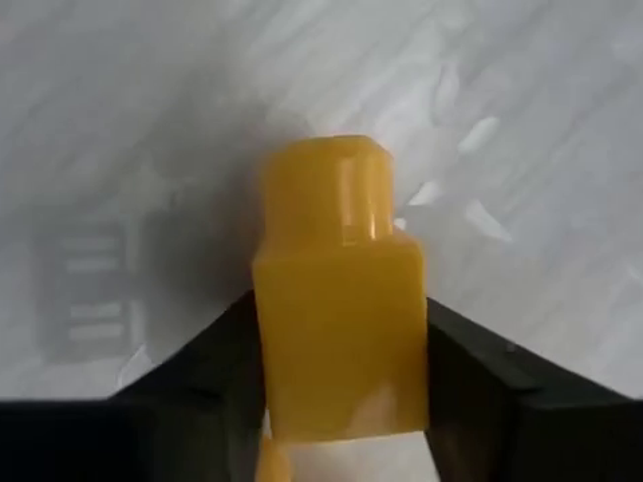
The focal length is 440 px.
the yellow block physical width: 3.2 cm
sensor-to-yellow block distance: 8.1 cm
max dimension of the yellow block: 5.8 cm
